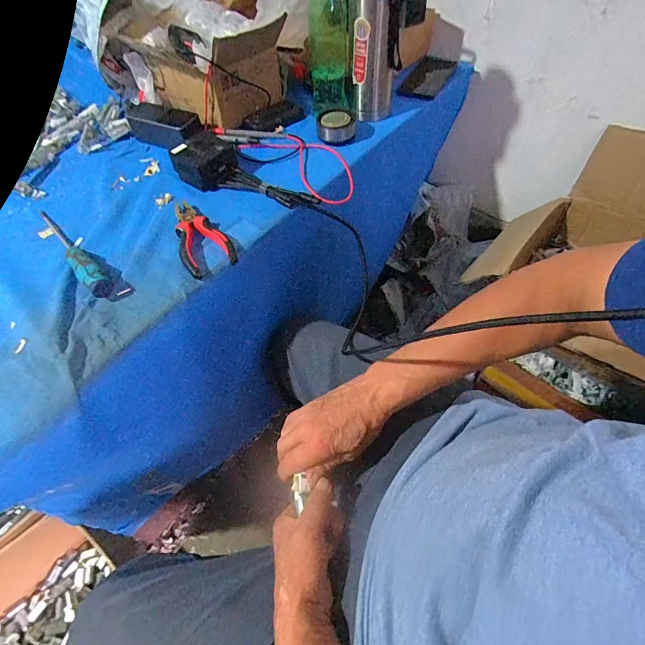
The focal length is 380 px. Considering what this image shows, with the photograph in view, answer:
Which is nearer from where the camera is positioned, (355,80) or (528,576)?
(528,576)

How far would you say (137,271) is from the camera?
50.1 cm

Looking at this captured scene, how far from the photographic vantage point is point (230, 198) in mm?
587

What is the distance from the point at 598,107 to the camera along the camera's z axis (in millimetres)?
736

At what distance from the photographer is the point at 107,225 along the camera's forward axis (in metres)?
0.565

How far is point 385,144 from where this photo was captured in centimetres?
82.7

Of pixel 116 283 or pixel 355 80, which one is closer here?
pixel 116 283

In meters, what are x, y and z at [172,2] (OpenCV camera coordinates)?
(-0.279, -0.596, 0.714)

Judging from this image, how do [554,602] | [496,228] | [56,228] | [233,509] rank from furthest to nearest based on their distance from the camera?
[496,228] → [233,509] → [56,228] → [554,602]

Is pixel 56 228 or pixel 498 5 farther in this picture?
pixel 498 5

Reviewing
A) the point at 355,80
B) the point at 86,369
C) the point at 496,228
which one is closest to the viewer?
the point at 86,369

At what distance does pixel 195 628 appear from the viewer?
0.383 meters

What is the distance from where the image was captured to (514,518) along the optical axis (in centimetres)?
25.7

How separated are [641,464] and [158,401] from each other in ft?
1.751

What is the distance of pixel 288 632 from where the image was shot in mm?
310

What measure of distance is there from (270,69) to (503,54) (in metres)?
0.453

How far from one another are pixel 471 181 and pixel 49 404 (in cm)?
93.3

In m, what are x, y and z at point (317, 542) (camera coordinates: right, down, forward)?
(-0.004, 0.203, 0.354)

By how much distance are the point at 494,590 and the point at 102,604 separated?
41.3 cm

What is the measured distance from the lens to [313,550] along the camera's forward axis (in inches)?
13.73

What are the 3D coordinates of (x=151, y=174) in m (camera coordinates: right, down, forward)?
(-0.284, -0.246, 0.638)

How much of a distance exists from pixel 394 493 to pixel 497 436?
110mm

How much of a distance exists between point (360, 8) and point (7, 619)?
1272 mm
